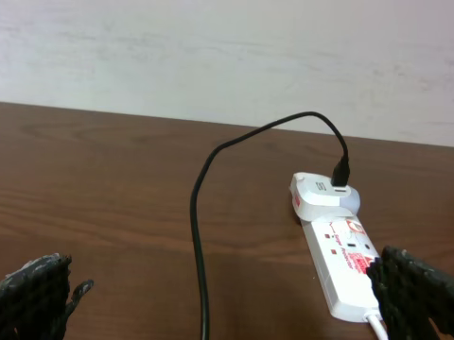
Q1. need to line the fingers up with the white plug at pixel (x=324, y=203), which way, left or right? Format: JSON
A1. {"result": "right"}

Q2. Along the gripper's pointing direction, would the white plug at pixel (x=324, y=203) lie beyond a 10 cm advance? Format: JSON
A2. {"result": true}

